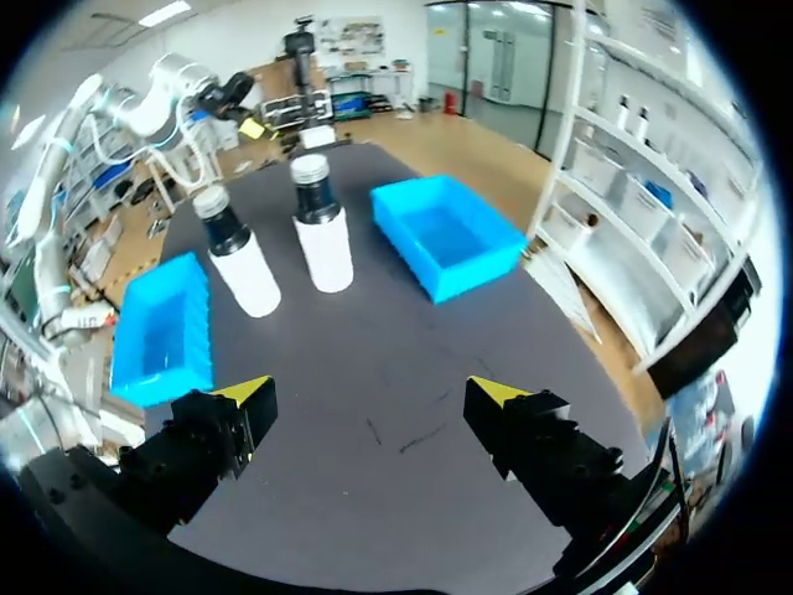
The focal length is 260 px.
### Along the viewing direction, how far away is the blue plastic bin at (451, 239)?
Somewhere near 45.8 cm.

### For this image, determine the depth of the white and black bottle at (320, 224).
About 29.2 cm.

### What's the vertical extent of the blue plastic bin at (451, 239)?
Its top is 7.4 cm up.

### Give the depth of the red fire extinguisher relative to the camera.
343.7 cm, roughly.

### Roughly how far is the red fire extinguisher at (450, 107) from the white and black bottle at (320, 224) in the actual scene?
About 446.4 cm apart.

